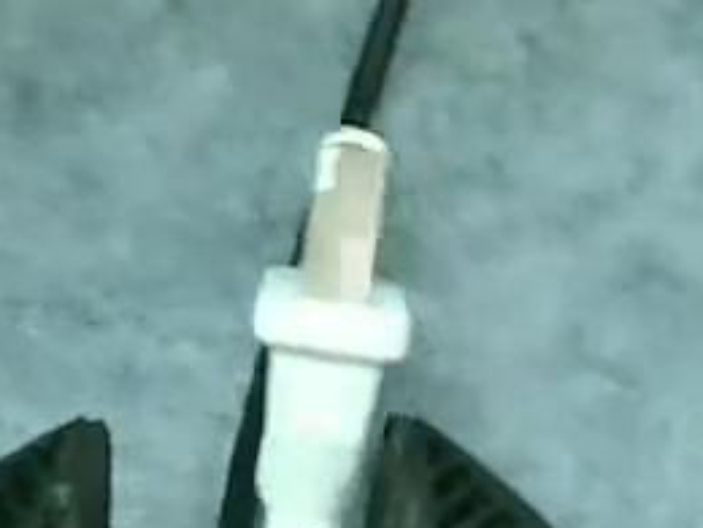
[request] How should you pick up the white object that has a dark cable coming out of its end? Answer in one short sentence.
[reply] Grip it by its rigid white body and avoid pulling on the cable.
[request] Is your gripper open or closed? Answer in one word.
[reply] Open
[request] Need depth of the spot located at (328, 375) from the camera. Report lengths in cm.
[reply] about 12.2 cm
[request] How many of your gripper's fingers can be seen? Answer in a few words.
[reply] Two fingers
